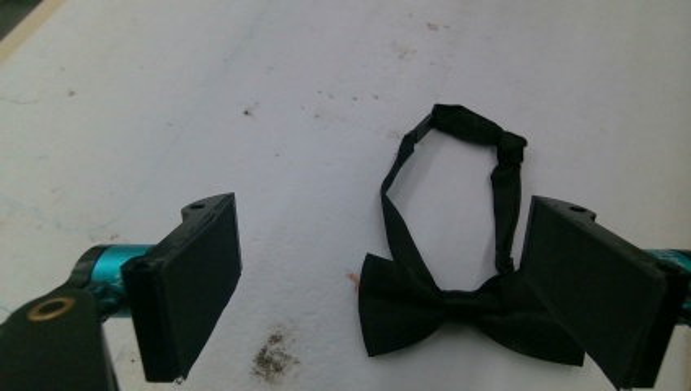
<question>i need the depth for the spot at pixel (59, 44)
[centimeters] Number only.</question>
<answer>30.8</answer>
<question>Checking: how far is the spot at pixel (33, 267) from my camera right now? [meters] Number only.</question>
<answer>0.218</answer>
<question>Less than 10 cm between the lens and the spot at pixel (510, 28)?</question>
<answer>No</answer>
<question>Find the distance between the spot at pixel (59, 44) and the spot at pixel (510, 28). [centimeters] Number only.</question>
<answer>37.2</answer>
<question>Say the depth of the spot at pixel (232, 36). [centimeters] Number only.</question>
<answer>28.1</answer>
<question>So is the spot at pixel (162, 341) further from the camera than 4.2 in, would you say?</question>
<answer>No</answer>
